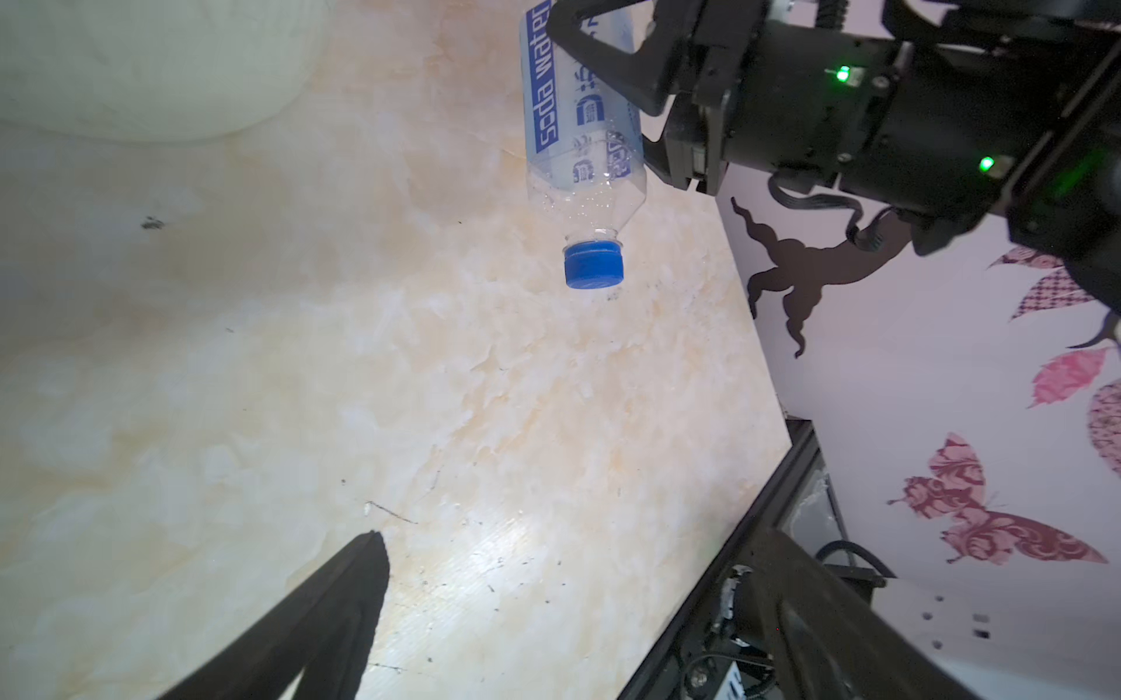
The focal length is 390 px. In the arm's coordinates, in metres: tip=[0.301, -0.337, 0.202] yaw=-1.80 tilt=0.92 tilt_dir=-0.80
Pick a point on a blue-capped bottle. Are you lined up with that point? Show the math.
Blue-capped bottle: pixel (585, 173)
Going straight down, the gripper lands at: (384, 492)
Error right in the picture ≈ 0.049 m
Error up in the picture ≈ 0.150 m
Picture right, in the arm's axes = (cos(yaw), sin(yaw)) = (cos(-1.80), sin(-1.80)) = (-0.227, -0.974)
Picture up, in the arm's axes = (-sin(yaw), cos(yaw)) = (0.974, -0.227)
Move = error right * picture right + error up * picture up = 0.049 * (-0.227, -0.974) + 0.150 * (0.974, -0.227) = (0.135, -0.082) m
New position = tip + move = (0.301, -0.337) + (0.135, -0.082) = (0.436, -0.419) m
Length of the move = sqrt(0.135^2 + (-0.082)^2) = 0.158 m
Lined up (within 0.02 m)? 0.158 >= 0.02, so no
